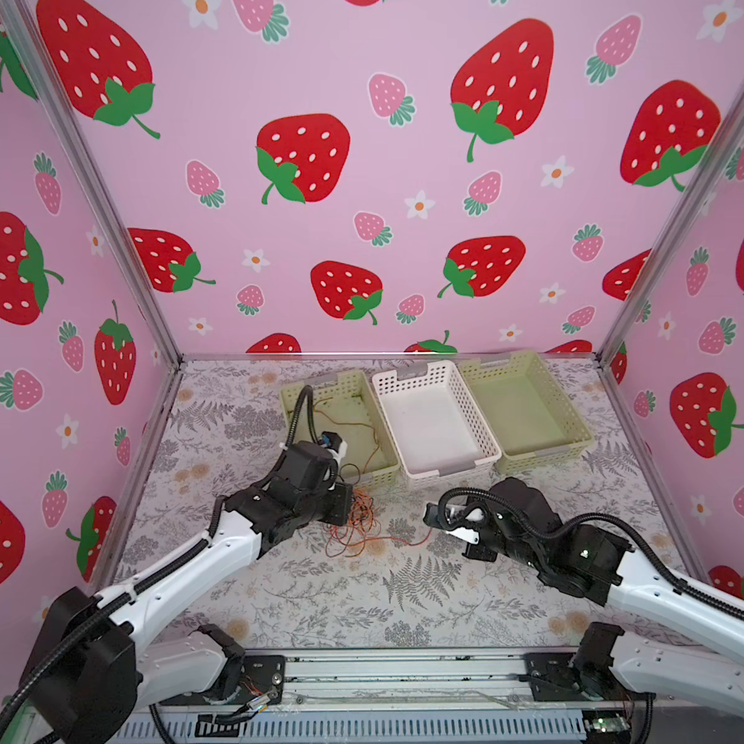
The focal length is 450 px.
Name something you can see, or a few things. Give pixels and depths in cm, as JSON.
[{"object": "white perforated basket", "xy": [429, 418], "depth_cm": 109.0}]
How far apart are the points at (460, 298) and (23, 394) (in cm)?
91.7
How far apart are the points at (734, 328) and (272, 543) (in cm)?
89.5
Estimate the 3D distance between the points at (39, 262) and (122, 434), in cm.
40.0
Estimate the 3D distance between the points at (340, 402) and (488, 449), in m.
0.37
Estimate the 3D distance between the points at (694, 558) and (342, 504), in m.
0.76
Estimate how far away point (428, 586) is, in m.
0.85
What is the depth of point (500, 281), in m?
1.10
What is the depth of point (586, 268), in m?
1.07
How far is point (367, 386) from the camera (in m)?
1.07
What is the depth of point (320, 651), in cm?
78.4
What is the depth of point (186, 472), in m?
1.01
